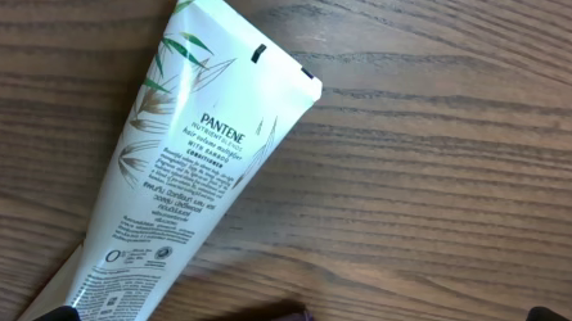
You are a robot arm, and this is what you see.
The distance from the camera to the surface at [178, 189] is 16.8 cm.
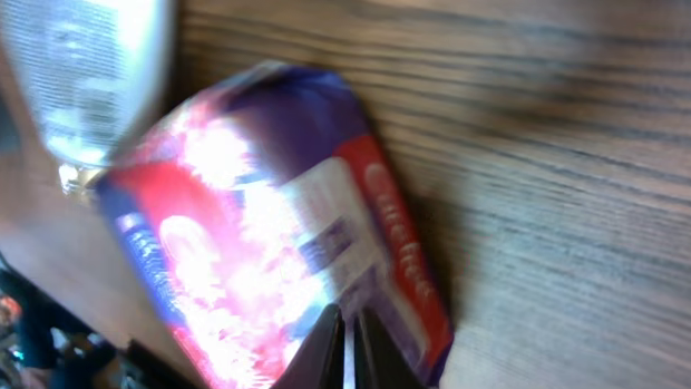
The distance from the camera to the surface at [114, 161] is 16.5 cm.
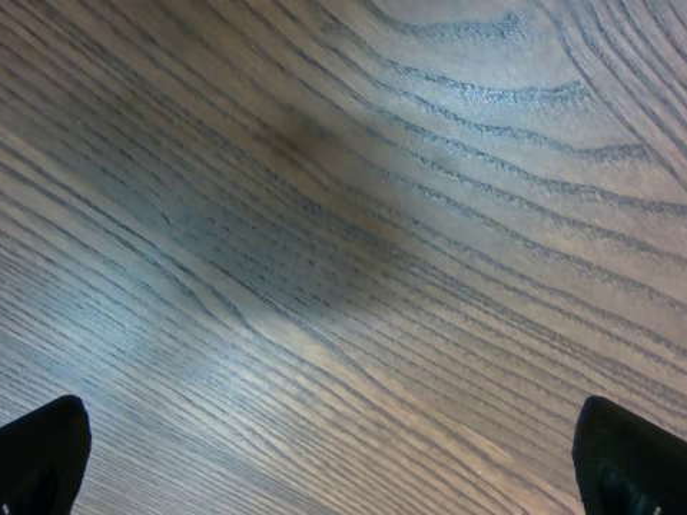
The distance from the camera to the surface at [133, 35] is 13.3 cm.
